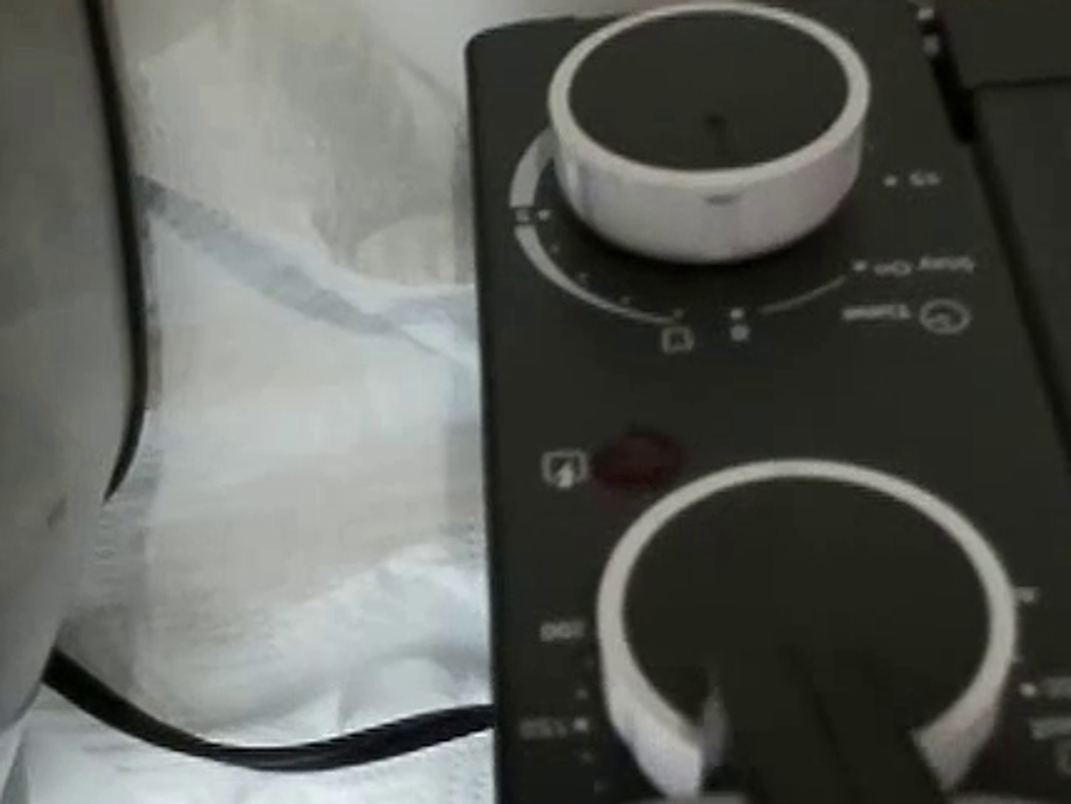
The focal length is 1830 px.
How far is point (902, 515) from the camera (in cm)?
18.9
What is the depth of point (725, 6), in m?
0.250
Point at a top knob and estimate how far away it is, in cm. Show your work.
Pixel: (715, 93)
Opposite edges: (552, 133), (862, 133)
Apparent size = 862 − 552 = 310 px
Actual size ≈ 3.9 cm
Depth = focal length × actual size / apparent size = 1830 × 3.9 / 310 = 23.0 cm
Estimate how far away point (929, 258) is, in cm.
23.5
